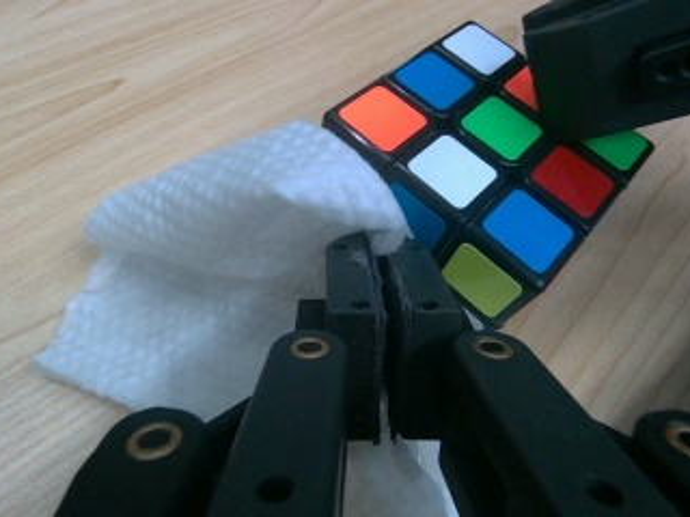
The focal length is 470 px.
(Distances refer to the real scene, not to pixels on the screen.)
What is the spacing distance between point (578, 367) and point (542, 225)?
0.220 feet

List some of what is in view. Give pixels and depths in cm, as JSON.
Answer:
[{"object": "white wipe", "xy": [229, 235], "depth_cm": 10.3}]

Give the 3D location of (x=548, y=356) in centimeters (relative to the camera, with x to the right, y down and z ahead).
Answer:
(6.1, 3.0, 14.3)

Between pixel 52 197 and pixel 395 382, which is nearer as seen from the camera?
pixel 395 382

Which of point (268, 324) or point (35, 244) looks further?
point (35, 244)

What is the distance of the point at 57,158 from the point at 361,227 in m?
0.113

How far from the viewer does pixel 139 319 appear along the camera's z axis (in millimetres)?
109

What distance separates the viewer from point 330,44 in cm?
19.4

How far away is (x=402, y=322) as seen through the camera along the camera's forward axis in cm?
7.4

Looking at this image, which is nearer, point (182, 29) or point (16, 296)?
point (16, 296)

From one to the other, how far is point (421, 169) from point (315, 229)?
25mm

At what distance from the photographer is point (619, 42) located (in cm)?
8.6

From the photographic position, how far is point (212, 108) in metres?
0.166

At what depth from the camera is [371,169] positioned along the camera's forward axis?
0.095 m

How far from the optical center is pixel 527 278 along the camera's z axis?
3.70 inches

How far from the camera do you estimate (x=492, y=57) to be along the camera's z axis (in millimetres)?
114

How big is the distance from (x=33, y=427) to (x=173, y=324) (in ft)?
0.142

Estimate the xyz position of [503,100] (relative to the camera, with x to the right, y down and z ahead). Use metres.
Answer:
(0.037, -0.037, 0.110)
